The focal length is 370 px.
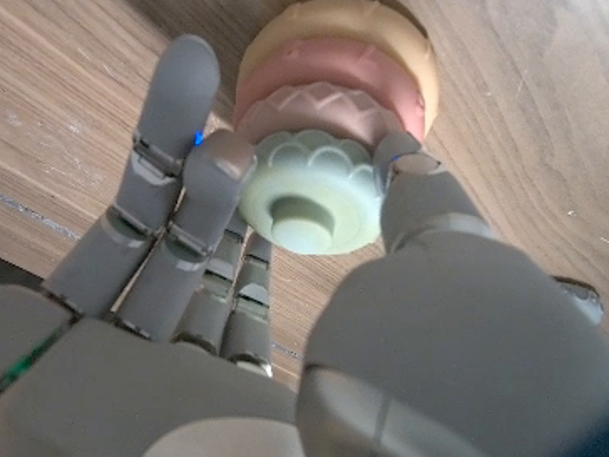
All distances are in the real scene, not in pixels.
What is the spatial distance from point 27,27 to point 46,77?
3.1 centimetres

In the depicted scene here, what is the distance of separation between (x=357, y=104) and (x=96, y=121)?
0.631ft

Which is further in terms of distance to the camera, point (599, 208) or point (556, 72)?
point (599, 208)

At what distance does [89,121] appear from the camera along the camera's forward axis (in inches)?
9.31

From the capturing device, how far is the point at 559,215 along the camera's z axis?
9.58 inches

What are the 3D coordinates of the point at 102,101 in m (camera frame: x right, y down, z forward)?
(-0.128, -0.075, 0.221)

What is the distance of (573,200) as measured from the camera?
0.233m

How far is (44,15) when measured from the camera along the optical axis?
0.179m

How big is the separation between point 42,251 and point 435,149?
0.495 metres

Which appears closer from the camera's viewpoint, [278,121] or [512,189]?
[278,121]

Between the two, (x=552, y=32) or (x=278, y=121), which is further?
(x=552, y=32)

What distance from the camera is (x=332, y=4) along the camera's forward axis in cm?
14.1

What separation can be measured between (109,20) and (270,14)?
83 millimetres

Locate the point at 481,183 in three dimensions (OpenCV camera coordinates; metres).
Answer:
(0.092, -0.022, 0.232)

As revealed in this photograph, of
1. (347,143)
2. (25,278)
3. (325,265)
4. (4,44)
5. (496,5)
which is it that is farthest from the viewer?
(25,278)

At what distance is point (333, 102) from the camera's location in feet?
0.422

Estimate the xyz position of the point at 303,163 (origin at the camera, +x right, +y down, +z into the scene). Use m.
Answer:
(-0.001, -0.019, 0.126)

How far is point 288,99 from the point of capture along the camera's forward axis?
5.12 inches

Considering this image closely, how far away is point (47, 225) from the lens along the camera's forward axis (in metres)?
0.386

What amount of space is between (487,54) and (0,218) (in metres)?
0.499

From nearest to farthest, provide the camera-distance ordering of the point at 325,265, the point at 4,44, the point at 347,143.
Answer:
the point at 347,143 → the point at 4,44 → the point at 325,265

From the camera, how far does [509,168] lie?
0.221 metres

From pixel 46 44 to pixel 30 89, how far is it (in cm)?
4.6
